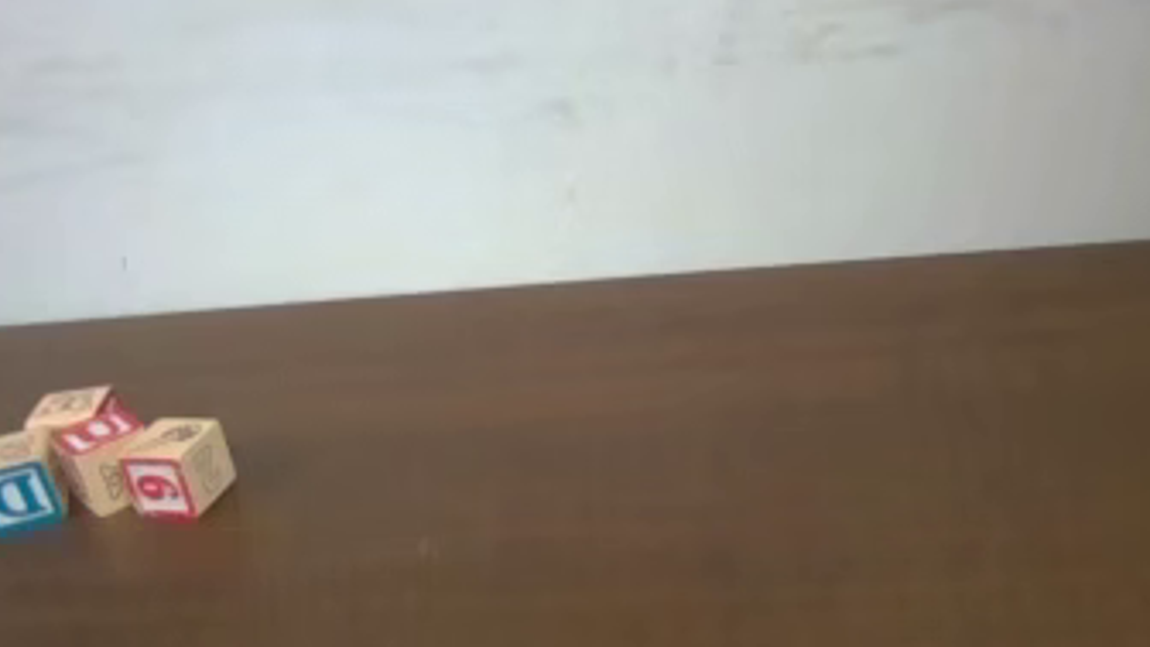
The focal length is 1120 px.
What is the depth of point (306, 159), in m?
0.606
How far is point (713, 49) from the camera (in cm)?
56.8
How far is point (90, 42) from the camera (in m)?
0.580
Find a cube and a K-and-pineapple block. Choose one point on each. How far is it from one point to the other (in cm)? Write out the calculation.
Cube: at (179, 470), depth ~ 44.4 cm
K-and-pineapple block: at (15, 480), depth ~ 45.2 cm
Difference across the image ~ 7.2 cm
Depth difference = 45.2 - 44.4 = 0.8 cm
Straight-line distance = sqrt(difference across the image**2 + depth difference**2) = sqrt(7.2**2 + 0.8**2) = 7.2 cm
